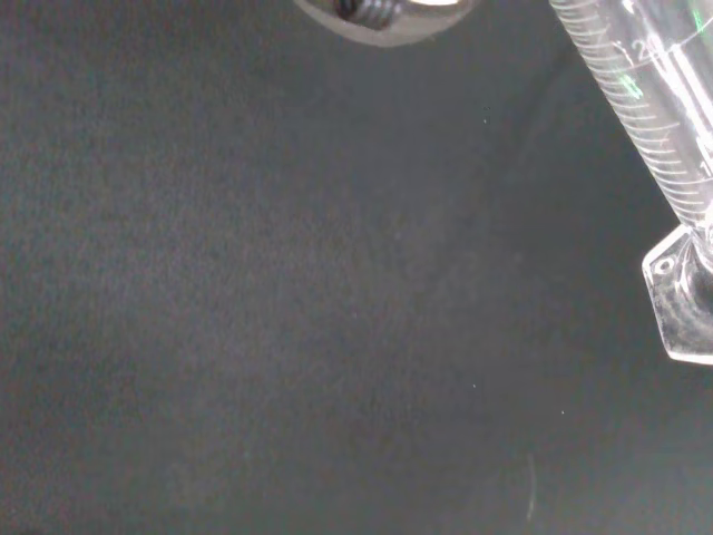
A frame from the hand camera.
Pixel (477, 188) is 0.000 m above the work surface.
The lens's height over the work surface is 0.267 m.
